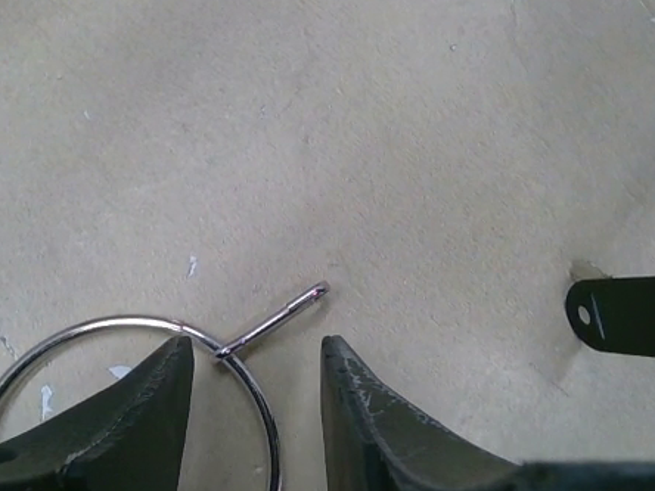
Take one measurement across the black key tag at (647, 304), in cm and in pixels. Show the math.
True size ≈ 2.2 cm
Edge pixels: (647, 277), (647, 356)
Apparent size = 356 − 277 = 79 px
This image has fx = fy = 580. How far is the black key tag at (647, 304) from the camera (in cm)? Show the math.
Distance from the camera = focal length × true size ÷ apparent size = 580 × 2.2 ÷ 79 = 16.2 cm
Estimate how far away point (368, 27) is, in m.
0.198
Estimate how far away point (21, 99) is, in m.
0.179
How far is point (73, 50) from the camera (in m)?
0.185
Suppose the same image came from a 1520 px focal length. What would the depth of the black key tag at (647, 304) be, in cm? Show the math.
Distance from the camera = focal length × true size ÷ apparent size = 1520 × 2.2 ÷ 79 = 42.3 cm
